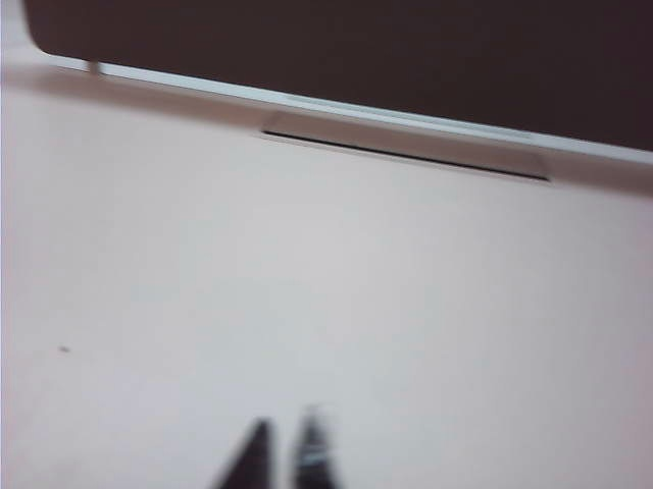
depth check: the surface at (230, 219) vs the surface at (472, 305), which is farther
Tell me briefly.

The surface at (230, 219) is deeper.

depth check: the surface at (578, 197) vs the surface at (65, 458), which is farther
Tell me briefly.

The surface at (578, 197) is deeper.

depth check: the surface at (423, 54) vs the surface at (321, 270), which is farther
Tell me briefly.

The surface at (423, 54) is deeper.

